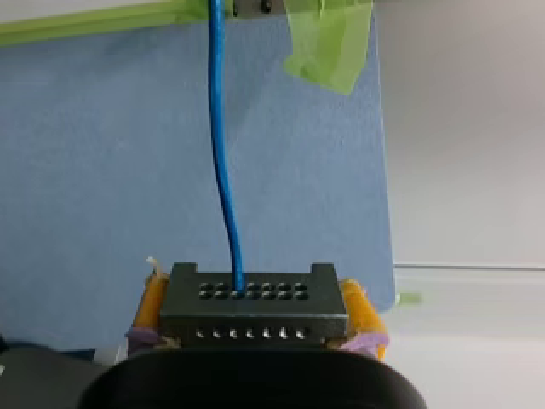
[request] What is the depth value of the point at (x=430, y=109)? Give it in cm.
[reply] ~62.7cm.
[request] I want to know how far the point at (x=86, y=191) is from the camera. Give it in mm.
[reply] ~694mm.
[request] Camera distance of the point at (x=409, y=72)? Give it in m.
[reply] ~0.597m.
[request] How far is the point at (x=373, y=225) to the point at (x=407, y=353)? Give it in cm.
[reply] ~46.2cm.
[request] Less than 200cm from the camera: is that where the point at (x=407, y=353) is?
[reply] Yes.
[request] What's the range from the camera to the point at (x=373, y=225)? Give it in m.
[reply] ~0.727m.
